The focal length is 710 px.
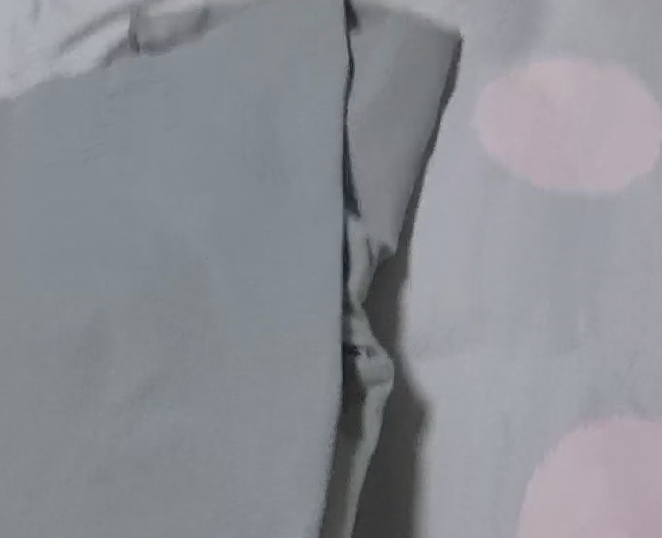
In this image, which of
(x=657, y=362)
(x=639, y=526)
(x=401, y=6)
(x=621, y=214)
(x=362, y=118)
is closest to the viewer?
(x=639, y=526)

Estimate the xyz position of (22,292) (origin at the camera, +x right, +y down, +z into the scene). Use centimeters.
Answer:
(-12.2, 0.6, 27.0)

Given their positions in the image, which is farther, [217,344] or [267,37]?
[267,37]

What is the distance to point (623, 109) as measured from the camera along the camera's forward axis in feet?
0.85

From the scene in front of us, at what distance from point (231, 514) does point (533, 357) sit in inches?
4.19

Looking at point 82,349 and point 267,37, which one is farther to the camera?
point 267,37

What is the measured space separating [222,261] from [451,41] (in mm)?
135

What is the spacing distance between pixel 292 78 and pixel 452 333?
0.401 ft

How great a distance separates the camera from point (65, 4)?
15.01 inches

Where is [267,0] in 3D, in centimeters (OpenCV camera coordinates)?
(-2.8, -12.7, 32.1)

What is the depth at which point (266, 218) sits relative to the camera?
25.4cm

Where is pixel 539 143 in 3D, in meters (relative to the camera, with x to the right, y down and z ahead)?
(0.077, -0.049, 0.261)

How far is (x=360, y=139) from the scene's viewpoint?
264 mm

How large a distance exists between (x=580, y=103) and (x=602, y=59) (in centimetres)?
2.7

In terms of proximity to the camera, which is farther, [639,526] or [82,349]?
[82,349]

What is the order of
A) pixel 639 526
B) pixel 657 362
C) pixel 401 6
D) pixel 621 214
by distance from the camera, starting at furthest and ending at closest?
pixel 401 6
pixel 621 214
pixel 657 362
pixel 639 526

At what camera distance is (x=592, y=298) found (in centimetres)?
22.8

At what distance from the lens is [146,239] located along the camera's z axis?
265 mm

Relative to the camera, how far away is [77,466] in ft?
0.71

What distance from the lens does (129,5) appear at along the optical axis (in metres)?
0.36

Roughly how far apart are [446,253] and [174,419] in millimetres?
107

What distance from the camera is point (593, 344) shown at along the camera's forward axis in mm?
221

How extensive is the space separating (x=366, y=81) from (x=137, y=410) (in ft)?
0.50
